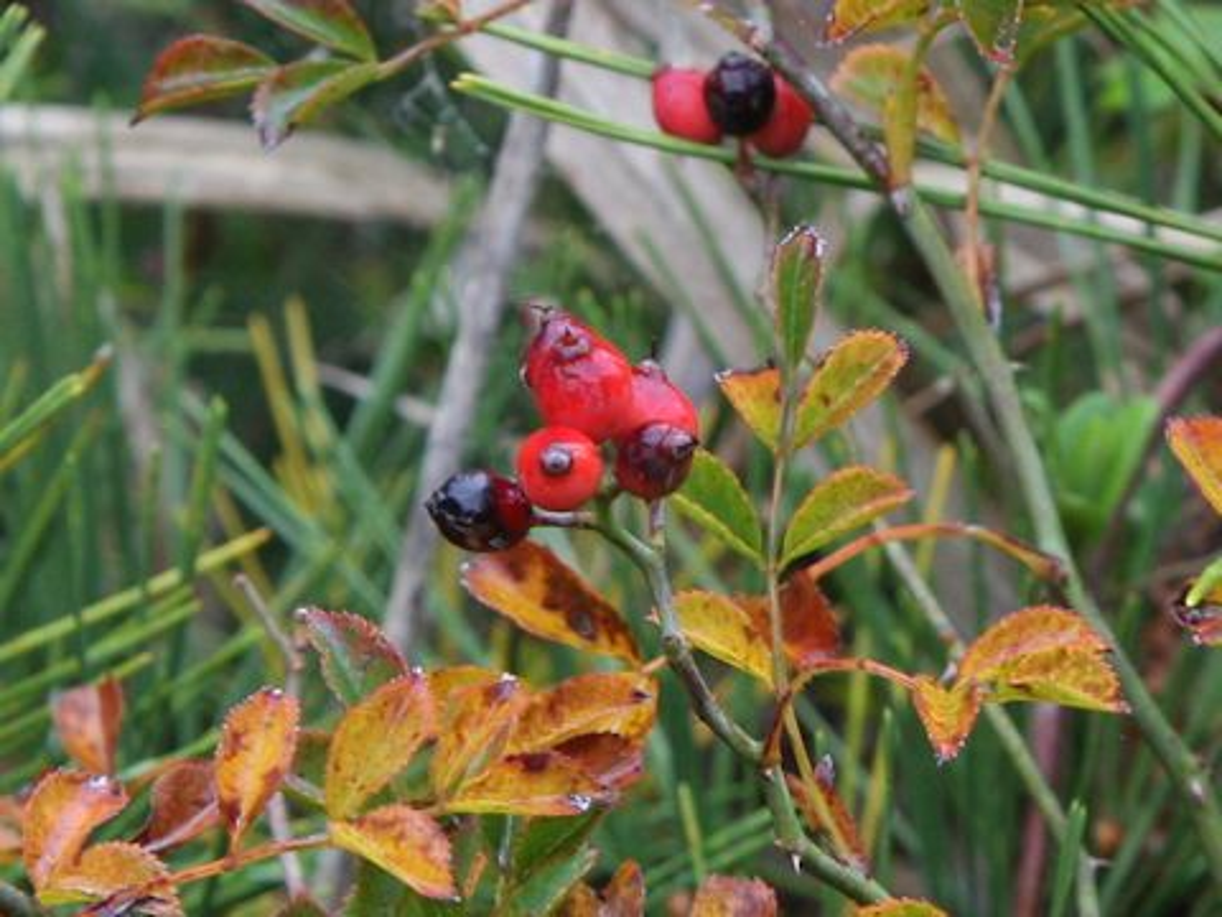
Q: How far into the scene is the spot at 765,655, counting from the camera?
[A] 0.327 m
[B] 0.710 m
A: A
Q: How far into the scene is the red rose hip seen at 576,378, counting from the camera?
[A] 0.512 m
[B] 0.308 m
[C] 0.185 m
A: B
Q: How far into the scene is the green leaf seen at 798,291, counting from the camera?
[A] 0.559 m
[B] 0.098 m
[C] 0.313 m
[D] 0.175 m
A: C
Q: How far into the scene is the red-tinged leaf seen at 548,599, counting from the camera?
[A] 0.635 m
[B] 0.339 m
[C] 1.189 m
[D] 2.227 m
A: B
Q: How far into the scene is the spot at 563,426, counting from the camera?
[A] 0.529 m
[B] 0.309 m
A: B
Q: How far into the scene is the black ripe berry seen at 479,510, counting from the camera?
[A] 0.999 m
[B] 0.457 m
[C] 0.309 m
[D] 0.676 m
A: C
